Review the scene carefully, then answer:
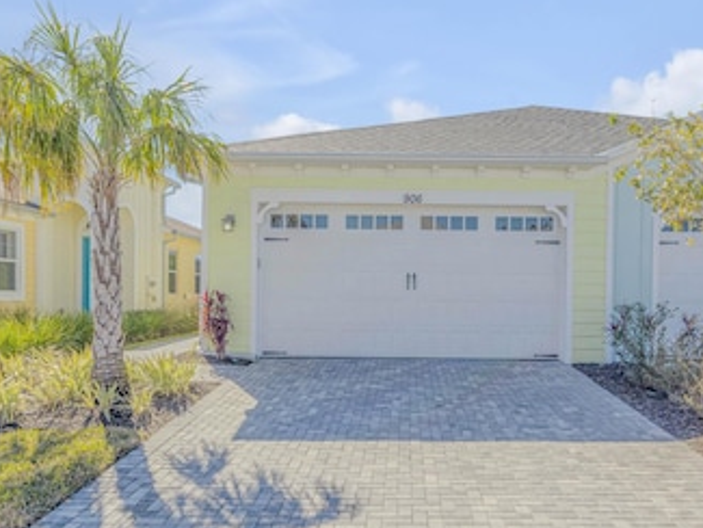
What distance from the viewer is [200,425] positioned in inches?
262

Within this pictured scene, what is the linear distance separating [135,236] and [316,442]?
12.0 meters

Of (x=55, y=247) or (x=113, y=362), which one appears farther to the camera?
(x=55, y=247)

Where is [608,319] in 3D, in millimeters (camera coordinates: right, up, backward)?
(4161, -890, -9801)

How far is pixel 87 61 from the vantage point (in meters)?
7.25

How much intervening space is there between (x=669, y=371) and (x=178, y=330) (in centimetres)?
1304

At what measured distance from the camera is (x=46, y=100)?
7343 mm

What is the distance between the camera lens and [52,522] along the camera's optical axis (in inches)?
166

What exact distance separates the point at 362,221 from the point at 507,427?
5106mm

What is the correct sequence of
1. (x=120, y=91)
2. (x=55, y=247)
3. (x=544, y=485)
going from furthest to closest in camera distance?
(x=55, y=247)
(x=120, y=91)
(x=544, y=485)

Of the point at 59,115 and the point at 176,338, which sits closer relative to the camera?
the point at 59,115

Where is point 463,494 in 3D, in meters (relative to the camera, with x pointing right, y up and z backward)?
(0.83, -1.69, -4.49)

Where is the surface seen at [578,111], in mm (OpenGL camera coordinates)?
(4847, 3215, -13218)

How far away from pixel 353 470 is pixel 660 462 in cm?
264

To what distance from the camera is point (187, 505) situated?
4.44 metres

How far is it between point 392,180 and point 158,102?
13.4 feet

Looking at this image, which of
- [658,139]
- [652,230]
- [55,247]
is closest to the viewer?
[658,139]

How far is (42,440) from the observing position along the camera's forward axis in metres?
6.16

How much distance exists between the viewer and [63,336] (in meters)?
11.8

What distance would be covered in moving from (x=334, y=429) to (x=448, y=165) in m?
5.30

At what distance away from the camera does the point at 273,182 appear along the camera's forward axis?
34.7 feet

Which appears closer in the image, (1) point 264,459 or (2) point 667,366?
(1) point 264,459

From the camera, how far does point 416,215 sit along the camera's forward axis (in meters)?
10.5
